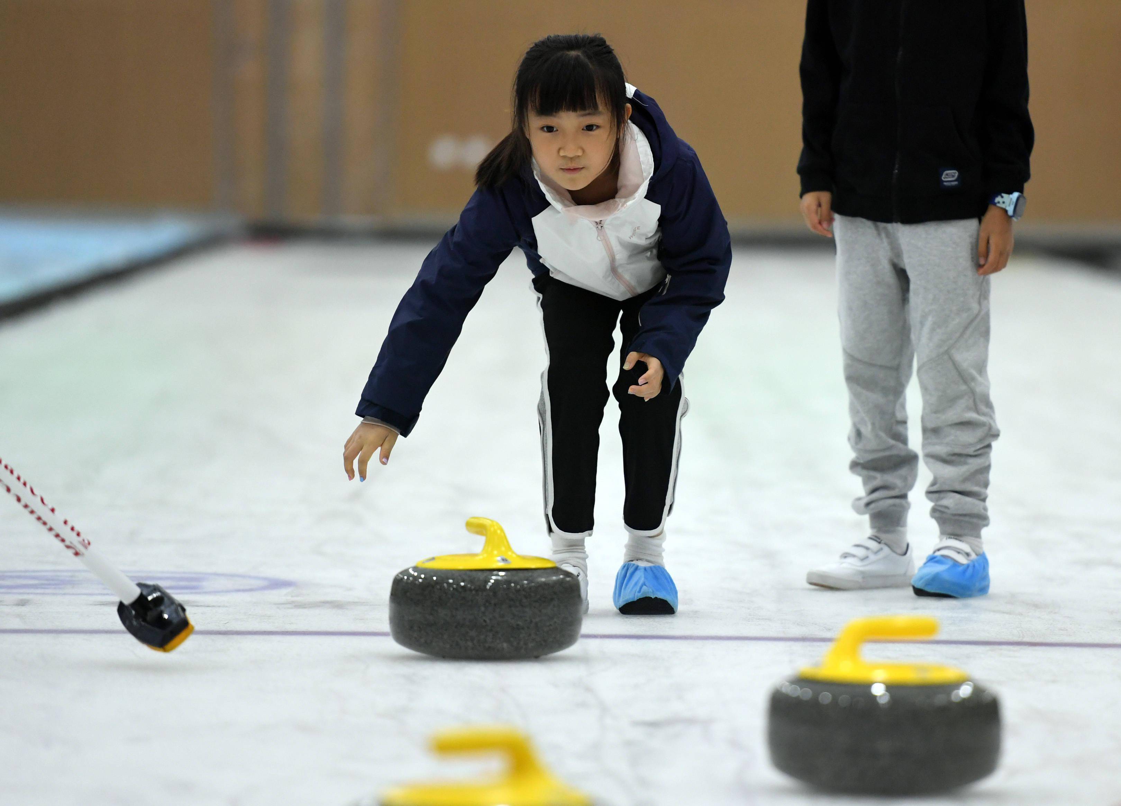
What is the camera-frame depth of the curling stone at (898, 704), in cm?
932.8
